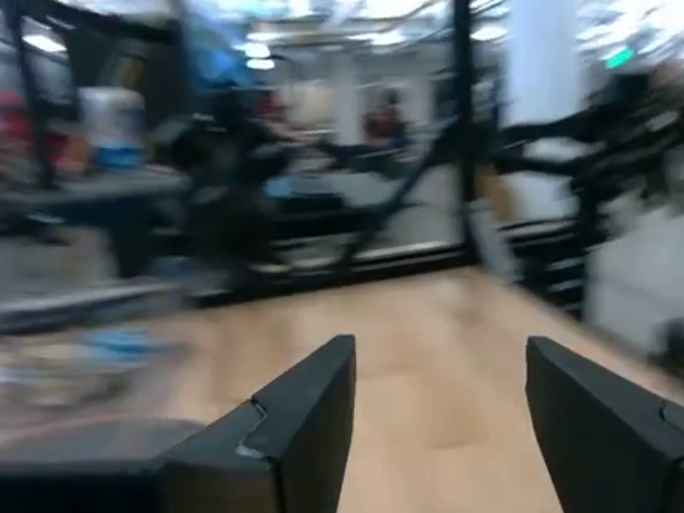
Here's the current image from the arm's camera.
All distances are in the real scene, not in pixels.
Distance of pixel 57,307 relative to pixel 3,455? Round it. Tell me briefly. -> Around 27 cm, point to point.
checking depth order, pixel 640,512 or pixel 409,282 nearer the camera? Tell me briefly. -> Pixel 640,512, it seems.
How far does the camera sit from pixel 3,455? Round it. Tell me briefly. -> 37 cm from the camera.
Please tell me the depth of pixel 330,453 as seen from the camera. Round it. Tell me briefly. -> Roughly 8 cm.
